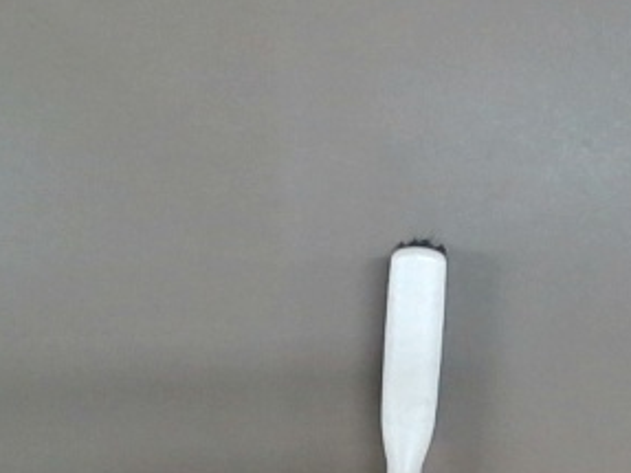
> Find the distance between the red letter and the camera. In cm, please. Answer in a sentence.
I'd need a view that shows the red letter, and this one doesn't.
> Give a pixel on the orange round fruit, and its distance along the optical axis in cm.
This photo doesn't show any orange round fruit.
